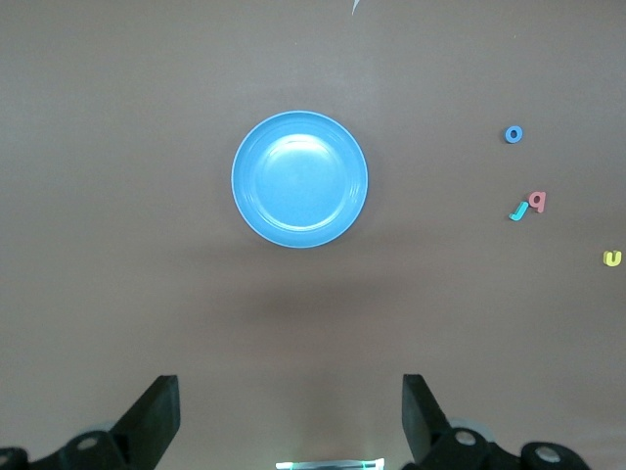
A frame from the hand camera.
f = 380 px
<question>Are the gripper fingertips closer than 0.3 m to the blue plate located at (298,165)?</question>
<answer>no</answer>
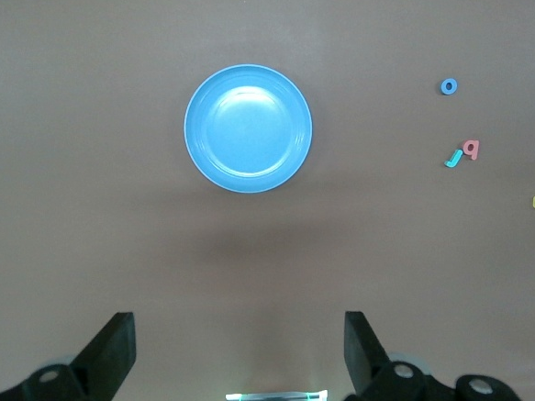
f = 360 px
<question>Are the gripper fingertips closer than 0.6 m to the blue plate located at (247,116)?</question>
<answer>yes</answer>
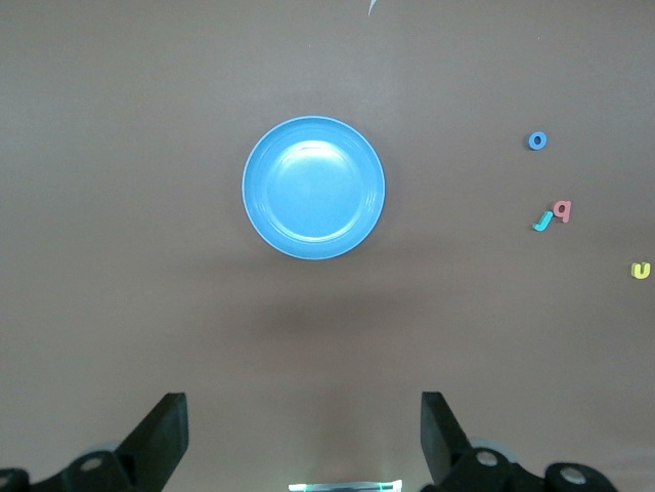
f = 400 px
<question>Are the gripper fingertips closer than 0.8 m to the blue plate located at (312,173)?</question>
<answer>yes</answer>
